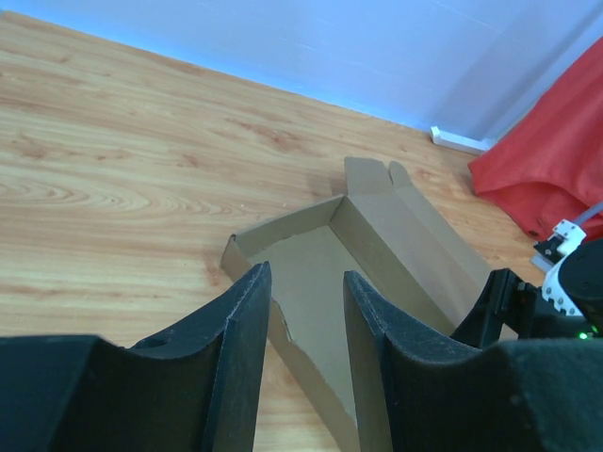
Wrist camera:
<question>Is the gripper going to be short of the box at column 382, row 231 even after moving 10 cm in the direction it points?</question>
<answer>yes</answer>
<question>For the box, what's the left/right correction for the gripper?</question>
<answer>right 9.7 cm</answer>
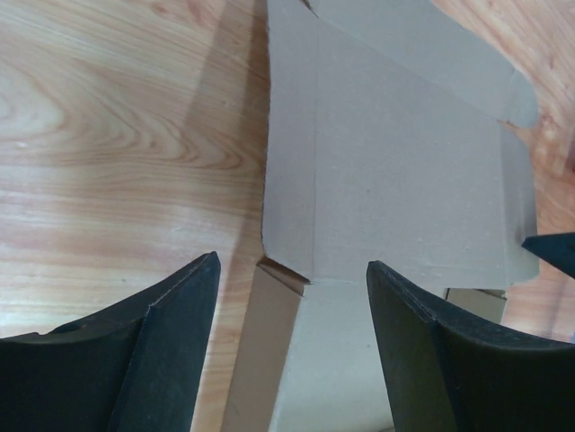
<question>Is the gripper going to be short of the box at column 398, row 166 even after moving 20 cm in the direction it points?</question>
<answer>no</answer>
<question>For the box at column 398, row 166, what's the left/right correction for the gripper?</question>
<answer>right 8.0 cm</answer>
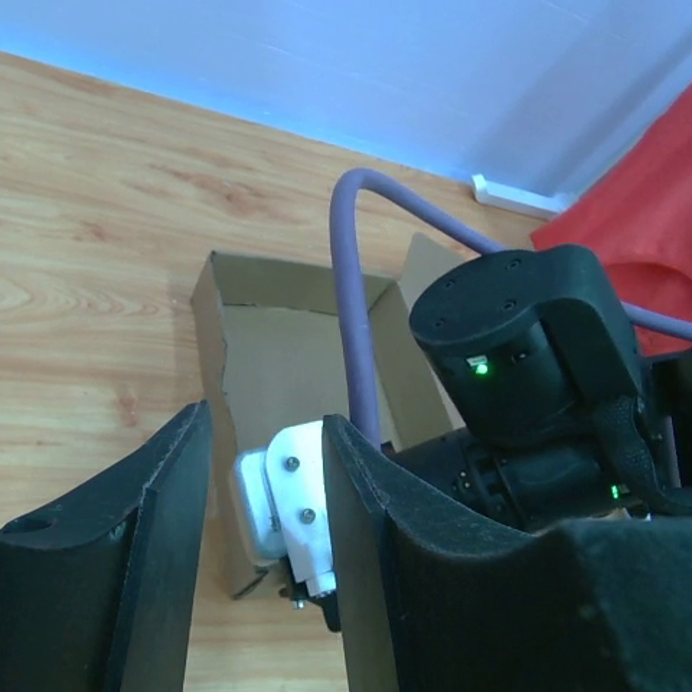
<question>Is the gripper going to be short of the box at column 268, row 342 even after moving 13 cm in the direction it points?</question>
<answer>yes</answer>
